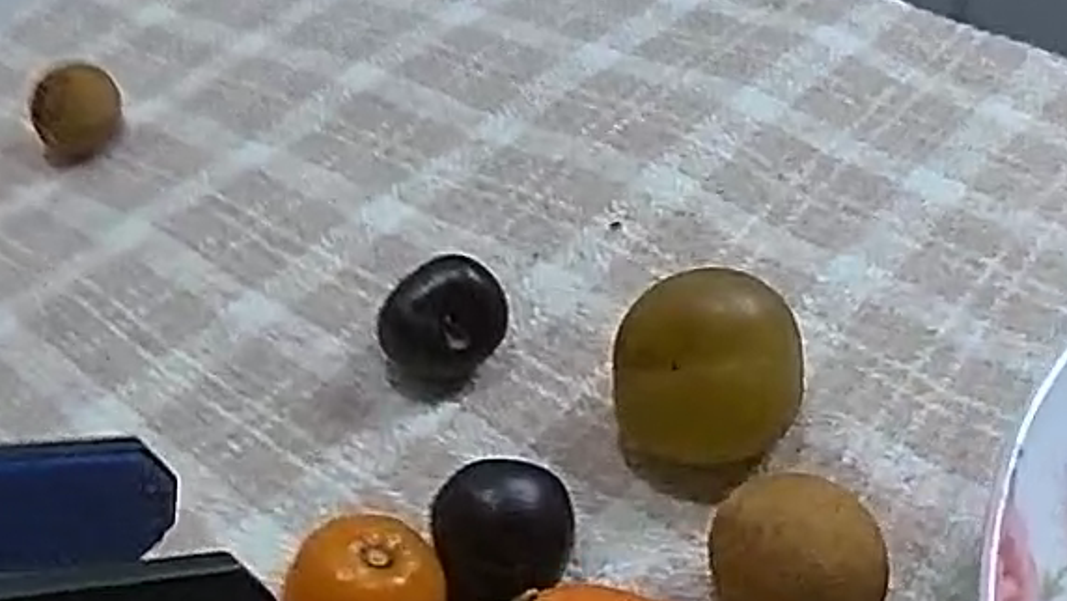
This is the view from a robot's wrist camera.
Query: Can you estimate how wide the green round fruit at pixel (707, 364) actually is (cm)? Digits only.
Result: 3.1
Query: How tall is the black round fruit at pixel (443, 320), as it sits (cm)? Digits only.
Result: 1.8
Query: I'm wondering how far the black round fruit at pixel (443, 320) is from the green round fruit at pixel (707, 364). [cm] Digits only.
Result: 5.2
